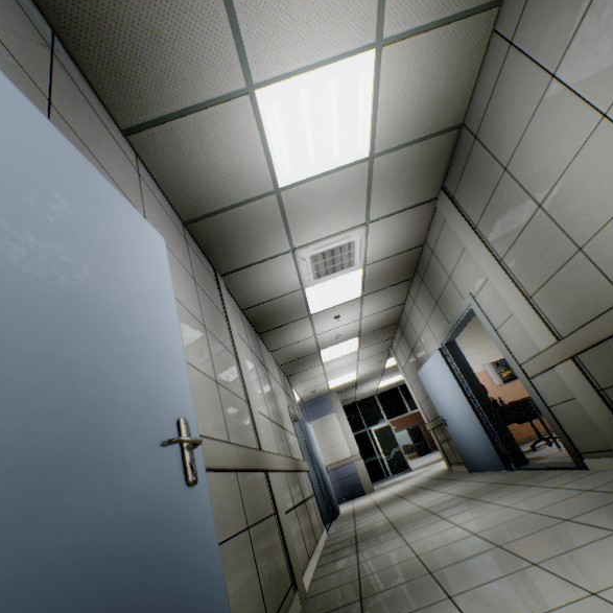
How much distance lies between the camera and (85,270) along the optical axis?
98 centimetres

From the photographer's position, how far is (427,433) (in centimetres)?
2589

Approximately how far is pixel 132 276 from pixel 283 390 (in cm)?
599

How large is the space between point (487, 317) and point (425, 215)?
5.08 ft

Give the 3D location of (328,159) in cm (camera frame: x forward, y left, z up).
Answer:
(321, -21, 141)

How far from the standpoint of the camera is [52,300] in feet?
2.68

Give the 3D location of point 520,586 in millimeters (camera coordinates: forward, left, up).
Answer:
(1691, -1061, -1390)

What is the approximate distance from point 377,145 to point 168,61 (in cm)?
195

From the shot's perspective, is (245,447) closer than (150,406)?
No

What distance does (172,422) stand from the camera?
1.12 metres

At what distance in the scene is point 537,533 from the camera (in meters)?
2.29

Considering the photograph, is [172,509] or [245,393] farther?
[245,393]

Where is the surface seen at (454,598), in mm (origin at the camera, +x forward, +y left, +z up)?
(1805, -788, -1558)

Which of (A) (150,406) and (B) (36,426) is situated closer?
(B) (36,426)

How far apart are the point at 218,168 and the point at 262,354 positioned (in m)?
3.47

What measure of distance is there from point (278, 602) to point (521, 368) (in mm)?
3355

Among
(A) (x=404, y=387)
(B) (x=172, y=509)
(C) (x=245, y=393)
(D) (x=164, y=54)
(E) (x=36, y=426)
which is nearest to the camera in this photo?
(E) (x=36, y=426)

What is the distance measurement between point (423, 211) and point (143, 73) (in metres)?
3.50

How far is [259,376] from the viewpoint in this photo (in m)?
4.58

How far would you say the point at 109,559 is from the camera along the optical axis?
690 millimetres

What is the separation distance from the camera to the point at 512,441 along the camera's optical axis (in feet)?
16.7

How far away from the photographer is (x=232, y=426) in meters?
2.51

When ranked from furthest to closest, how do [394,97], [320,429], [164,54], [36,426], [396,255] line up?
1. [320,429]
2. [396,255]
3. [394,97]
4. [164,54]
5. [36,426]
